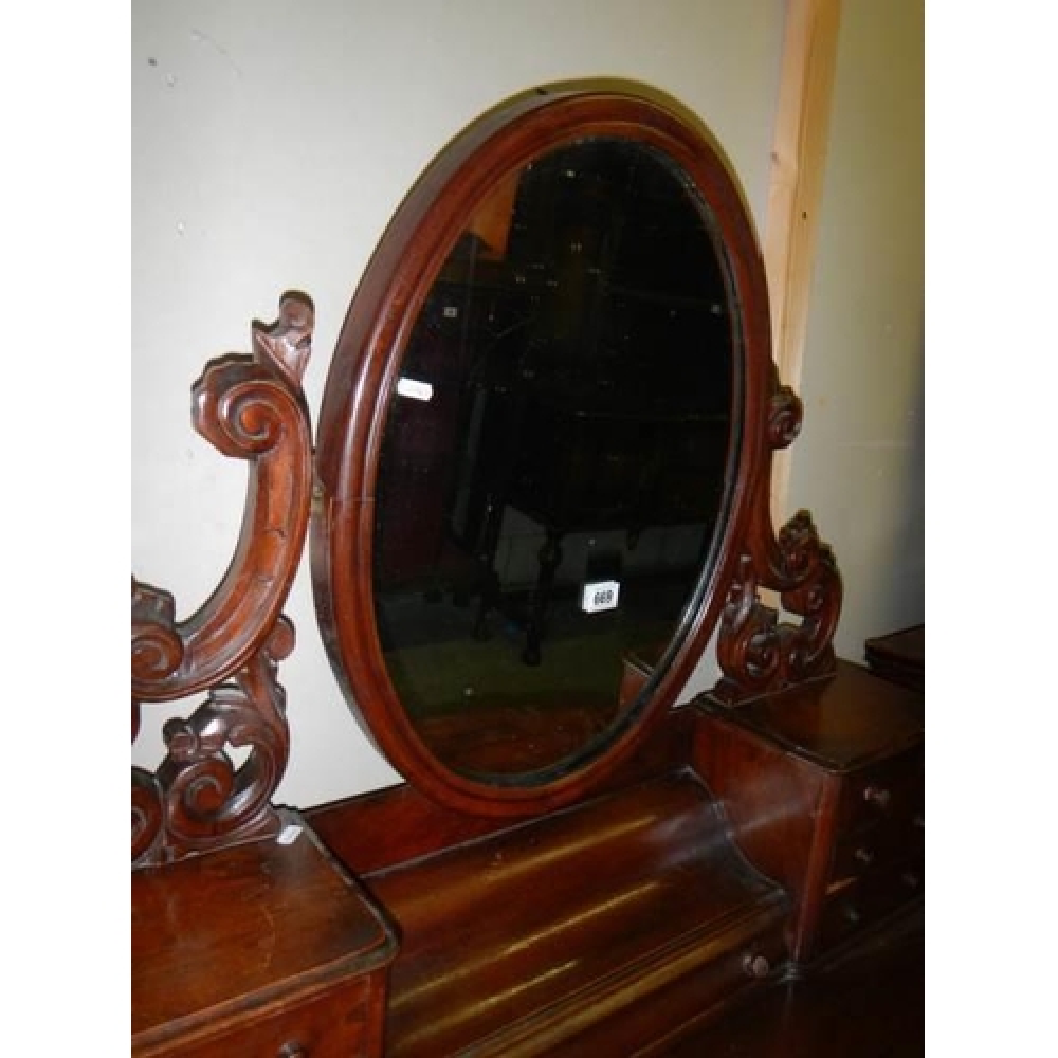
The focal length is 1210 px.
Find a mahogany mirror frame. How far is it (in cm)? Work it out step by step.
Pixel: (381, 369)
Opposite edges: (439, 800), (597, 83)
Size in pixels = √((597 − 439)² + (800 − 83)²) = 734 px
Physical size ≈ 60.6 cm
Depth = focal length × physical size / size in pixels = 1210 × 60.6 / 734 = 99.9 cm
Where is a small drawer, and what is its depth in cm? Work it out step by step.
Pixel: (868, 900)
Opposite edges: (819, 927), (921, 866)
Size in pixels = √((921 − 819)² + (927 − 866)²) = 119 px
Physical size ≈ 12.9 cm
Depth = focal length × physical size / size in pixels = 1210 × 12.9 / 119 = 131.2 cm
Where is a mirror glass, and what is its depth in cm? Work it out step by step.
Pixel: (551, 455)
Opposite edges: (494, 779), (614, 138)
Size in pixels = √((614 − 494)² + (779 − 138)²) = 652 px
Physical size ≈ 59.7 cm
Depth = focal length × physical size / size in pixels = 1210 × 59.7 / 652 = 110.8 cm
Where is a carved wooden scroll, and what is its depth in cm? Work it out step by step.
Pixel: (229, 614)
Opposite edges: (183, 855), (288, 293)
Size in pixels = √((288 − 183)² + (855 − 293)²) = 572 px
Physical size ≈ 44.6 cm
Depth = focal length × physical size / size in pixels = 1210 × 44.6 / 572 = 94.3 cm
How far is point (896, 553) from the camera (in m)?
1.750
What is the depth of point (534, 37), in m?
1.086
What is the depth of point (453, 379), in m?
1.010
